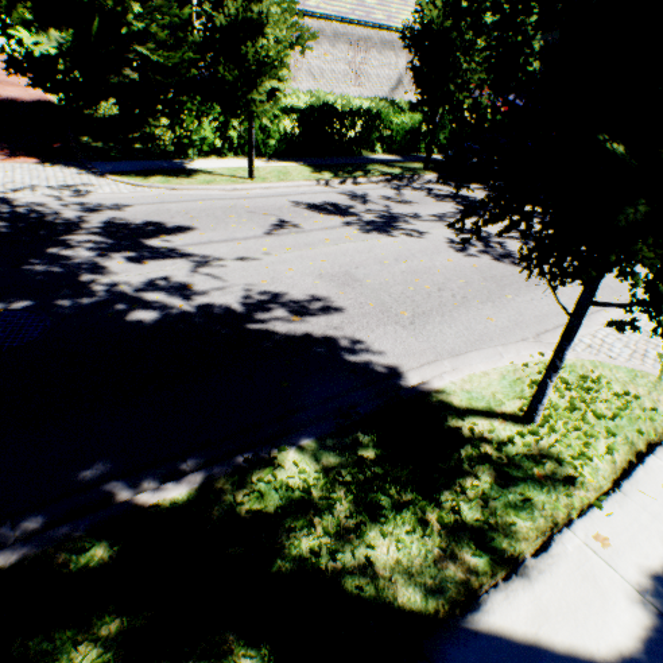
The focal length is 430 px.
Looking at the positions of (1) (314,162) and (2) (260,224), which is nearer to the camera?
(2) (260,224)

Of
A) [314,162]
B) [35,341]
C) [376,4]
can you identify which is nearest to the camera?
[35,341]

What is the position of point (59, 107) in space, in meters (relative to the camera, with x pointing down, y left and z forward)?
(-6.65, 7.98, 12.67)

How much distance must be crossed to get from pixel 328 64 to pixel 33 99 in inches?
469

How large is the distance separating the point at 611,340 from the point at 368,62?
17.9 m

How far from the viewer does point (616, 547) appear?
3.77 m

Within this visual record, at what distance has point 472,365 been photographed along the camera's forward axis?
5786 mm

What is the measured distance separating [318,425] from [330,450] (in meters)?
0.36

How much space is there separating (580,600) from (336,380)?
3164 millimetres

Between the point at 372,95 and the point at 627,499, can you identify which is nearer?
the point at 627,499

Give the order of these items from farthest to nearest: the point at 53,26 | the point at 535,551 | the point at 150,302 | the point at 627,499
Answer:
1. the point at 53,26
2. the point at 150,302
3. the point at 627,499
4. the point at 535,551

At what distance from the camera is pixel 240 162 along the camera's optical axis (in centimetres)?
1430

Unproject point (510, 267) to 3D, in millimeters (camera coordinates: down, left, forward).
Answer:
(-1389, -3820, 8977)

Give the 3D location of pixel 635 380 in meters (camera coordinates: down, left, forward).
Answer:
(0.66, -4.19, 5.81)

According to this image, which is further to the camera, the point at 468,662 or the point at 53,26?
the point at 53,26

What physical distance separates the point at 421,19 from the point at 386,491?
1520 centimetres

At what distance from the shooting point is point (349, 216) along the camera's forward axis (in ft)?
35.8

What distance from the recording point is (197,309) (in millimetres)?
6584

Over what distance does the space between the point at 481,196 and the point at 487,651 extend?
13.4m

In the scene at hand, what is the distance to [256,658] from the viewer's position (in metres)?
2.96

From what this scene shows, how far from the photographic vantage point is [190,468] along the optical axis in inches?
168

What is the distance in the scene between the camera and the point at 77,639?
2943 mm

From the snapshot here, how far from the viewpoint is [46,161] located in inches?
491
